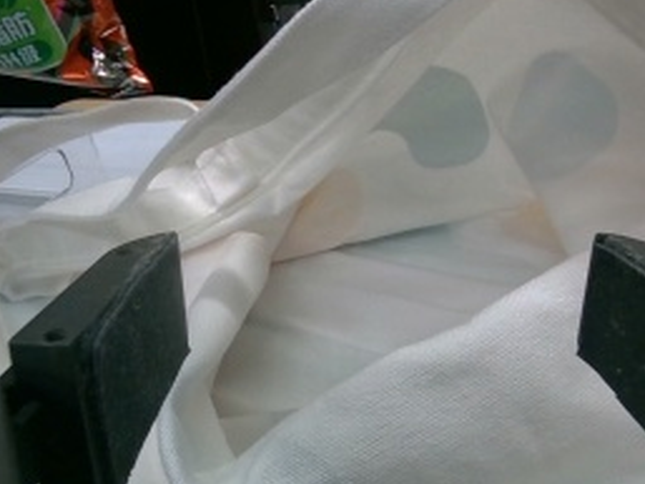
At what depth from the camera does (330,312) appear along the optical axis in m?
0.297

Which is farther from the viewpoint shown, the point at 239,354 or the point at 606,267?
the point at 239,354

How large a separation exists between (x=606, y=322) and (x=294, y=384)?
18.6 centimetres

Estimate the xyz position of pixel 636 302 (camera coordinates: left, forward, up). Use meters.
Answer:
(-0.052, 0.086, -0.010)

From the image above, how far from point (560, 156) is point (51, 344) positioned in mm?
254

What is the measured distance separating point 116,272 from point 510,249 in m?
0.264

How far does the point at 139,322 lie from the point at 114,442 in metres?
0.018

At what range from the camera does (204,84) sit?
1.614m

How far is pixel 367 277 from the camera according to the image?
0.316 metres

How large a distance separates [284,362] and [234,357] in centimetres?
2.8

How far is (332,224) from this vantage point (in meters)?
0.339

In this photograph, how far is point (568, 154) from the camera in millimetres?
261

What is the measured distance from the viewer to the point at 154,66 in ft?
5.107

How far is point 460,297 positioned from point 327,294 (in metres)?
0.074

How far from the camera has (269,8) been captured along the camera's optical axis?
166.1cm

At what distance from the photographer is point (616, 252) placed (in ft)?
0.303

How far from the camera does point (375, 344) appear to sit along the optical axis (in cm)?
27.1

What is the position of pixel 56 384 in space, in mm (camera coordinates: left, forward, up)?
(34, 70, -18)

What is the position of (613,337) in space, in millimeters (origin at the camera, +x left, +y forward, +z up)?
(-51, 93, -17)
